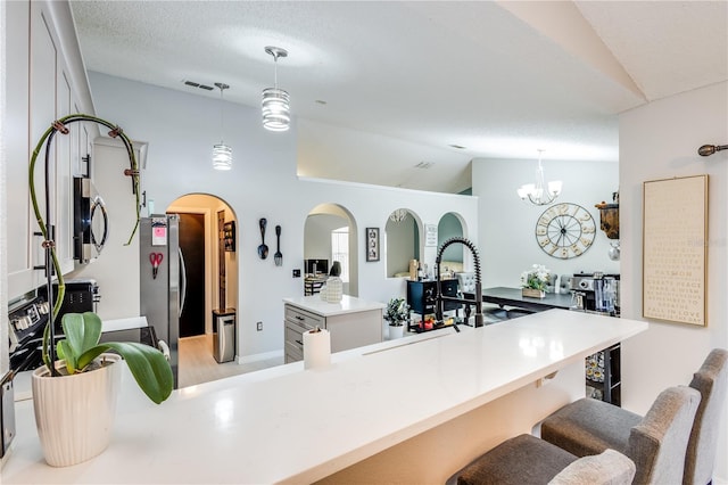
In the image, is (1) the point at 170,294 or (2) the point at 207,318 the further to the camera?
(2) the point at 207,318

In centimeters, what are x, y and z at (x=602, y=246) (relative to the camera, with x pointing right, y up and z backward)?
(407, -7, -630)

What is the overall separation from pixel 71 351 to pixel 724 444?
3.15 m

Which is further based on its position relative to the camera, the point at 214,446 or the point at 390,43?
the point at 390,43

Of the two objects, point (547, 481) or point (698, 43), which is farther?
point (698, 43)

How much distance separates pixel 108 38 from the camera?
3.13 meters

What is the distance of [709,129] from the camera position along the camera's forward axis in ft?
7.15

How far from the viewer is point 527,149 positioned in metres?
5.69

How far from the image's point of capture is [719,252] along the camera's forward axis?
214cm

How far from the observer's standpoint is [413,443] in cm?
126

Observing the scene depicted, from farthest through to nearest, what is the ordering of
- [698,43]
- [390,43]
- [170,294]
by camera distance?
1. [170,294]
2. [390,43]
3. [698,43]

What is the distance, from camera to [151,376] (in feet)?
2.27

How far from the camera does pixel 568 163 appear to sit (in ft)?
21.6

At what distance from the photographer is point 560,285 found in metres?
6.43

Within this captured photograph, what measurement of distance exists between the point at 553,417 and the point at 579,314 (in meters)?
0.65

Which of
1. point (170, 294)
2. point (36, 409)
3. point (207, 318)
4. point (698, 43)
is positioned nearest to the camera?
point (36, 409)

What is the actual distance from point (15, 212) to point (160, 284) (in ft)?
8.97

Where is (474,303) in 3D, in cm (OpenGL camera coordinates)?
(51, -28, -171)

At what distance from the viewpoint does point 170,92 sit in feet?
14.3

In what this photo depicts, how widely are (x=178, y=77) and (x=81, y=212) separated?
2.71 meters

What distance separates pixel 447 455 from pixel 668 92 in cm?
254

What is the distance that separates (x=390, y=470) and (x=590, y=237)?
6.50 meters

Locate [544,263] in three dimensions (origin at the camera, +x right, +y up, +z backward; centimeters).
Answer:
(338, -40, -691)
